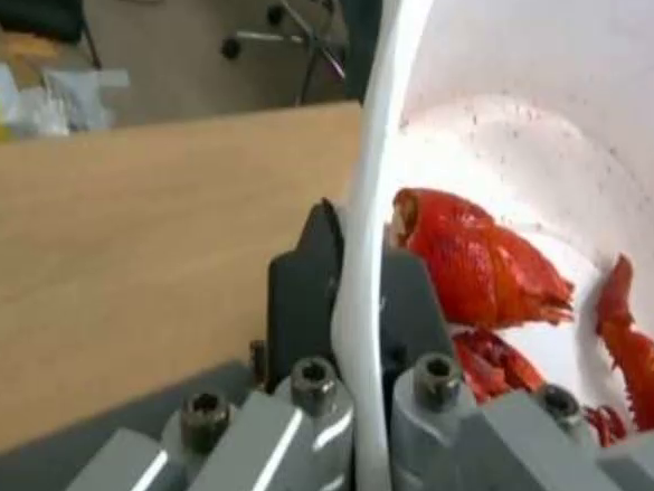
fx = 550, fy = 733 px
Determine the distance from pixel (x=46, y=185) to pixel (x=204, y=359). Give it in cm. 21.6 cm
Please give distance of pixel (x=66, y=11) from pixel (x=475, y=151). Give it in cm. 191.8 cm
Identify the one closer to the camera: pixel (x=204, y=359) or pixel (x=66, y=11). pixel (x=204, y=359)
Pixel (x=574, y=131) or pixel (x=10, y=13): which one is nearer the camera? pixel (x=574, y=131)
